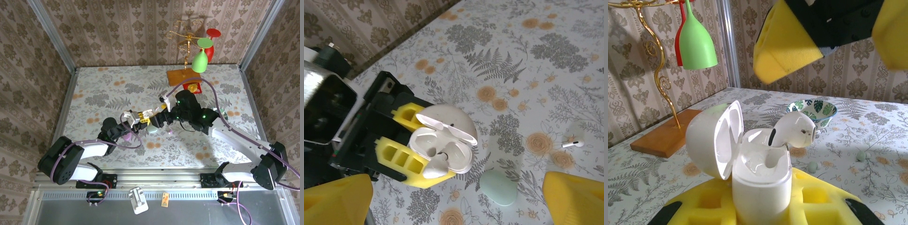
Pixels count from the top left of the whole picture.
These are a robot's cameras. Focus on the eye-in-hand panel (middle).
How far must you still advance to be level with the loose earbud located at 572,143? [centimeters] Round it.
The approach-axis offset between the TCP and the loose earbud located at 572,143 is 17 cm.
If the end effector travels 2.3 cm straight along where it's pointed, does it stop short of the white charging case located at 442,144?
yes
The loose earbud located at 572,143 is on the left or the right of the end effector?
Relative to the end effector, the loose earbud located at 572,143 falls on the right.
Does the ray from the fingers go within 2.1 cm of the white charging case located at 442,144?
yes
